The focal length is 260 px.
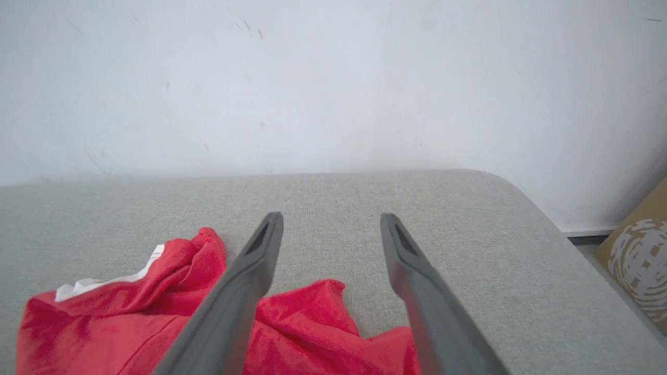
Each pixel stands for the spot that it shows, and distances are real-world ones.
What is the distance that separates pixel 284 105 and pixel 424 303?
0.458 m

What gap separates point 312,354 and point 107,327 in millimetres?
159

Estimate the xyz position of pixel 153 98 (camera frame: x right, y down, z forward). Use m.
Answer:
(-0.322, -0.160, 0.462)

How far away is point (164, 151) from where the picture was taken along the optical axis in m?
0.533

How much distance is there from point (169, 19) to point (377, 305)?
1.601 feet

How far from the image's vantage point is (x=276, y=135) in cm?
51.3

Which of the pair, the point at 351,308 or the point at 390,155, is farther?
the point at 390,155

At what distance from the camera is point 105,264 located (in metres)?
0.274

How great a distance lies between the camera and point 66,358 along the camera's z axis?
0.174 metres

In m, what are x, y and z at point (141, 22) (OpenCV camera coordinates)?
(-0.292, -0.253, 0.385)

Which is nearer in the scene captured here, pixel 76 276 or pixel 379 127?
pixel 76 276

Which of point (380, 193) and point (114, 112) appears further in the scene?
point (114, 112)

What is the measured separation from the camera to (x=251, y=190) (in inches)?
15.47

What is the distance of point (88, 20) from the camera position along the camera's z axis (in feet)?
1.245

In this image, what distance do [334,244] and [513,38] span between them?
43.7 cm

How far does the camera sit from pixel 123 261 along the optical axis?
10.94 inches

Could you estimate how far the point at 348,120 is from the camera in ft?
1.623
